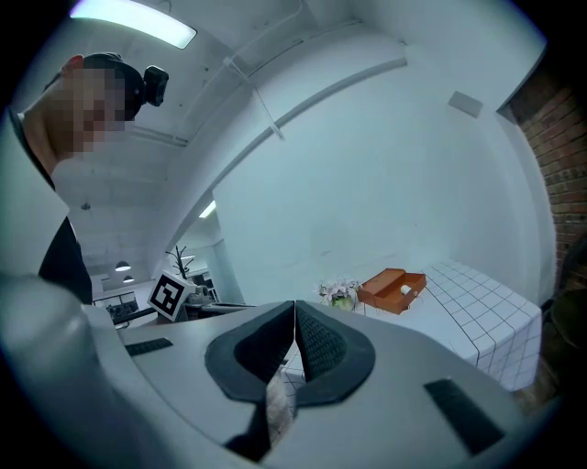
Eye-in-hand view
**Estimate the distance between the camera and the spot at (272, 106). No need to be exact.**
approx. 961 millimetres

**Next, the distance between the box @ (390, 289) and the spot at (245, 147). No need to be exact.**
approx. 1525 millimetres

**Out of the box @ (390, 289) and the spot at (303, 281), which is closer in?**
the box @ (390, 289)

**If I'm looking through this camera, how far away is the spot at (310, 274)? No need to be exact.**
approx. 970 millimetres

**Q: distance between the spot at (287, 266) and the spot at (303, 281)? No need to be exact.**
approx. 169 millimetres

